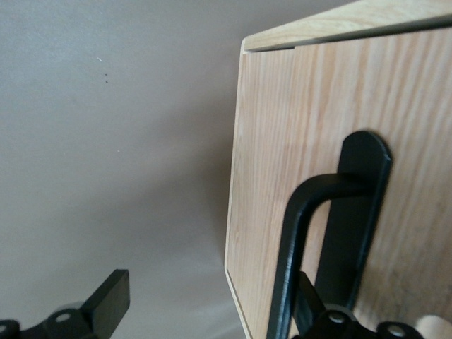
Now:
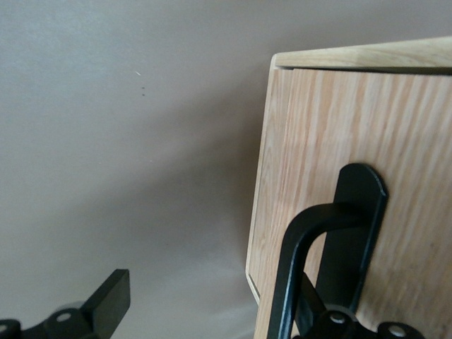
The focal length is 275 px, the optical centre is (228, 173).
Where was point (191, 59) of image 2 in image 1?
[156, 44]
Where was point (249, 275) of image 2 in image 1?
[227, 269]
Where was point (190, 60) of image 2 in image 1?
[154, 45]
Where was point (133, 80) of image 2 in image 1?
[94, 66]
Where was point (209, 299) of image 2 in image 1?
[188, 295]
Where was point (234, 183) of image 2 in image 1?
[208, 174]
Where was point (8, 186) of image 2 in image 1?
out of view
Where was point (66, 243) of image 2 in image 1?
[34, 236]
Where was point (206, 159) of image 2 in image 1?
[177, 149]
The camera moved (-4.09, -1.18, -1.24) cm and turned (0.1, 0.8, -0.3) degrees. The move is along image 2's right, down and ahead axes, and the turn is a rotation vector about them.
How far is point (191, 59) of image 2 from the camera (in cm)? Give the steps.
Match in image 1: (156, 44)
Lens distortion: small
Corrected for the turn = (156, 44) rotated by (-0.1, -0.8, 0.3) degrees = (153, 44)
Parallax in x = 153 - 191 = -38 px
Pixels from centre = 153 - 228 = -75 px
Depth = (focal length * move right - pixels from centre * move ahead) / parallax = (275 * (-4.09) - (-75) * (-1.24)) / (-38) = (-1124.75 - 93) / (-38) = -1217.75 / (-38) = 32.0 cm
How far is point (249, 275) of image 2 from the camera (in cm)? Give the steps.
Match in image 1: (227, 269)
Lens distortion: small
Corrected for the turn = (227, 269) rotated by (-0.1, -0.8, 0.3) degrees = (223, 270)
Parallax in x = 223 - 249 = -26 px
Pixels from centre = 223 - 228 = -5 px
Depth = (focal length * move right - pixels from centre * move ahead) / parallax = (275 * (-4.09) - (-5) * (-1.24)) / (-26) = (-1124.75 - 6.2) / (-26) = -1130.95 / (-26) = 43.5 cm
